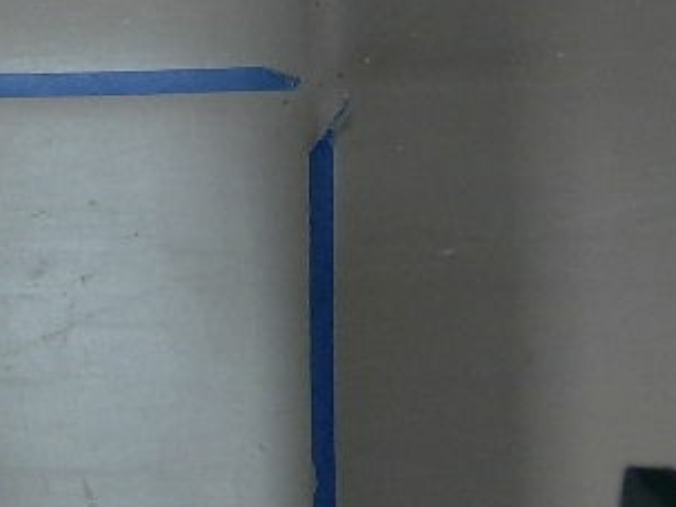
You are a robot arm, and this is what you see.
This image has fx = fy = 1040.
[INFO] the spot at <83, 399> z-depth: 18.0 inches.
[INFO] the spot at <623, 167> range from camera: 17.5 inches.
[INFO] camera range to the spot at <465, 27>: 16.7 inches.
[INFO] distance from the spot at <512, 27> to the spot at <83, 399>: 9.5 inches.
[INFO] the spot at <110, 296> distance from lens: 17.5 inches.
[INFO] the spot at <512, 27> depth (from camera): 16.7 inches.
[INFO] Distance (the spot at <110, 296>, the spot at <210, 430>): 2.9 inches.
[INFO] Euclidean distance the spot at <465, 27> to the spot at <52, 210>: 7.4 inches.
